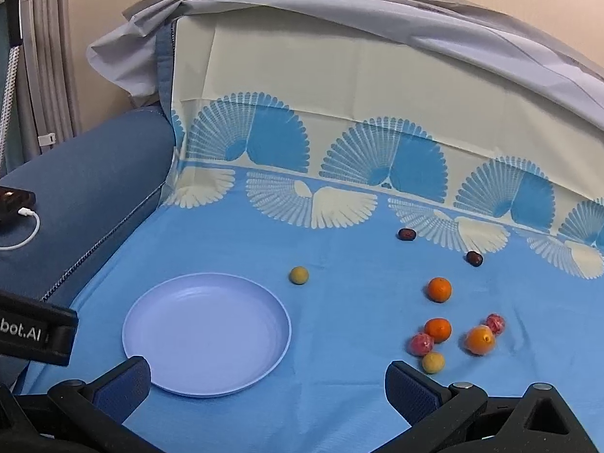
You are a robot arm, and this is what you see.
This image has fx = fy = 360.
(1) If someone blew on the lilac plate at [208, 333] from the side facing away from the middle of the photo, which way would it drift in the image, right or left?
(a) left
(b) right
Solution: b
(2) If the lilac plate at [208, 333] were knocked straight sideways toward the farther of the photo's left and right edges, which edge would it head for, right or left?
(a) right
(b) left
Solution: a
